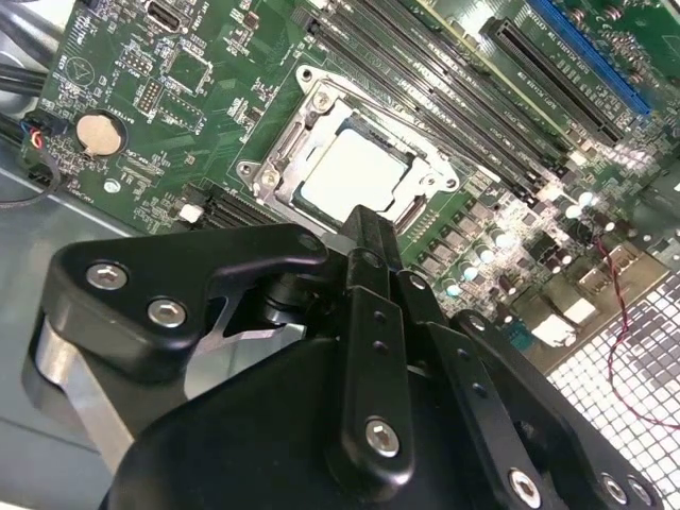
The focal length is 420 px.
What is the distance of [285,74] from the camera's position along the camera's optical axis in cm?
19.9

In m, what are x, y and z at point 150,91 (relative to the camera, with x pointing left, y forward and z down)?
(0.090, 0.199, -0.077)

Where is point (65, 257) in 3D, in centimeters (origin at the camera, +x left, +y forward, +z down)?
(4.6, 7.0, 0.1)

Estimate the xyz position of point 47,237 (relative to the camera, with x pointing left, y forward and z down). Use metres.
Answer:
(0.135, 0.193, -0.007)

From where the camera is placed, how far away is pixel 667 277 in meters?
0.226

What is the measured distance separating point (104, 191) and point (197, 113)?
0.068m

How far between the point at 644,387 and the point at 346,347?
0.667 feet

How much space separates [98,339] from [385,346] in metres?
0.051

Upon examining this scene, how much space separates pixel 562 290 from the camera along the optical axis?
0.255 m

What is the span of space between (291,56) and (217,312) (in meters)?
0.146

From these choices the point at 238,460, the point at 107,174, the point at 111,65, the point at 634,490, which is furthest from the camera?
the point at 107,174

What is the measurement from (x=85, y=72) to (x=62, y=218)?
0.071 meters

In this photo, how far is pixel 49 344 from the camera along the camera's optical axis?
7.1 centimetres

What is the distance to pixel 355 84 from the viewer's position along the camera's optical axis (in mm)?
201

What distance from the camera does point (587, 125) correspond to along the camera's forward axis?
216 mm

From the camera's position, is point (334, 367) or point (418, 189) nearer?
point (334, 367)

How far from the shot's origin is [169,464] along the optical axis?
53mm

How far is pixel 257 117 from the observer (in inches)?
8.15

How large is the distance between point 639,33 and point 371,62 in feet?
0.344

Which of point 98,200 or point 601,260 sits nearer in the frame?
point 98,200

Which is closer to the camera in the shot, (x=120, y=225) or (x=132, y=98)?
(x=132, y=98)

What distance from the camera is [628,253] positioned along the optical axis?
0.242 m

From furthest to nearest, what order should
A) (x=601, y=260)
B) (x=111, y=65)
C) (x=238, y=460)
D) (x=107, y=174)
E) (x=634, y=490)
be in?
(x=601, y=260), (x=107, y=174), (x=111, y=65), (x=634, y=490), (x=238, y=460)
